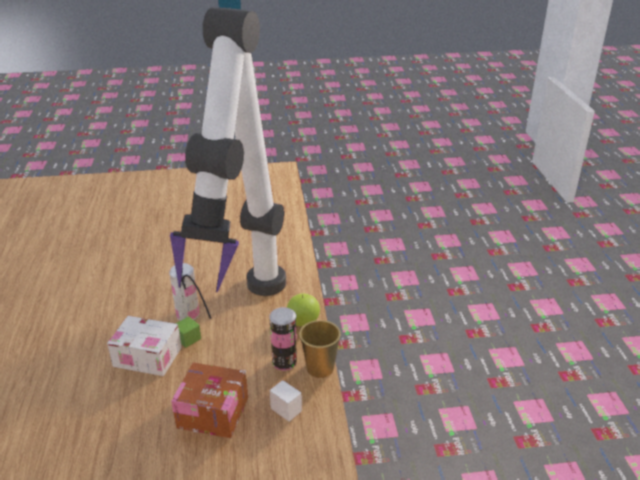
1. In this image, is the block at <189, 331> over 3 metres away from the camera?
No.
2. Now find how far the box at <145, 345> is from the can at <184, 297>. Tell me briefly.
The estimated distance from the box at <145, 345> to the can at <184, 297> is 0.16 metres.
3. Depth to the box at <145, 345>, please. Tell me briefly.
The box at <145, 345> is at a depth of 1.37 metres.
